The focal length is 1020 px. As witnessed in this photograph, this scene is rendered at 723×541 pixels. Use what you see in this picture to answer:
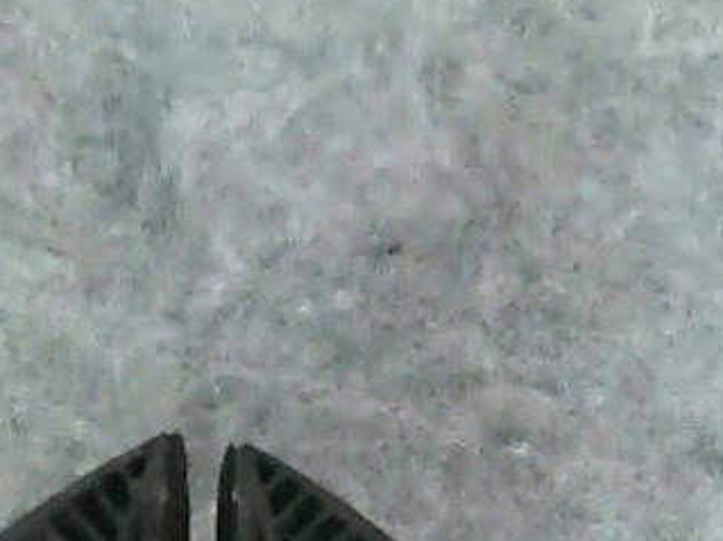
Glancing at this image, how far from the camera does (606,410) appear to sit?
0.17 metres

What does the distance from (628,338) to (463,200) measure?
0.118 feet

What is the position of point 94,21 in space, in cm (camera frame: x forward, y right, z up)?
(14.7, -3.9, 3.6)

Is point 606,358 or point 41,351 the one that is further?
point 606,358

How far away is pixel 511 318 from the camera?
163mm

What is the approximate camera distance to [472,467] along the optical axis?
6.23 inches

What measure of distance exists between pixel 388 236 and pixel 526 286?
0.02m

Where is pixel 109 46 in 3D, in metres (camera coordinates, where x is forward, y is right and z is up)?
(0.147, -0.036, 0.033)

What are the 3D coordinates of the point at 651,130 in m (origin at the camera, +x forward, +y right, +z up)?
(0.177, 0.048, 0.023)

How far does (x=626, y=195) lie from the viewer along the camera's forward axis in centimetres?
17.4

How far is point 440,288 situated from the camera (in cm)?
16.0

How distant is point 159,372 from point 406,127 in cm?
5.4

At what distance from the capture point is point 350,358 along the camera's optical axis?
153 millimetres

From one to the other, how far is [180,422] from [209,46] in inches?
2.19

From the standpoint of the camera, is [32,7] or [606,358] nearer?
[32,7]

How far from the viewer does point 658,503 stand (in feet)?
0.55

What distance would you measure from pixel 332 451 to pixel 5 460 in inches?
1.84

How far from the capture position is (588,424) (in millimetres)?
166

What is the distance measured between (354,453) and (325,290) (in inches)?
0.97

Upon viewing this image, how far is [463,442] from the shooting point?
0.518 ft
